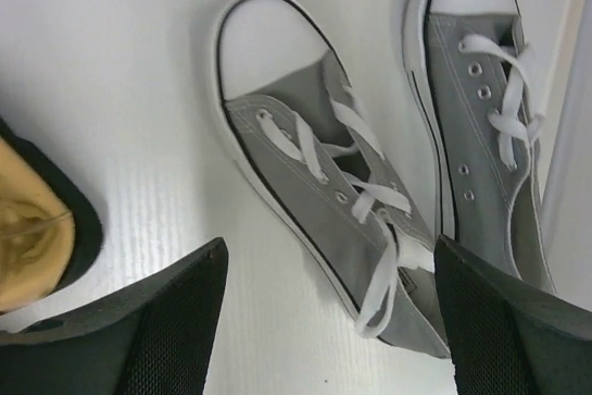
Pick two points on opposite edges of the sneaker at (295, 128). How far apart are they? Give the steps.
True span ~ 24.2 cm
Opposite edges: (231, 5), (411, 350)
Span in pixels = sqrt((411 - 231)**2 + (350 - 5)**2) = 389 px
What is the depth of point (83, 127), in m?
0.26
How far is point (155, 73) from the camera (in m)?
0.27
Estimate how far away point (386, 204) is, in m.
0.23
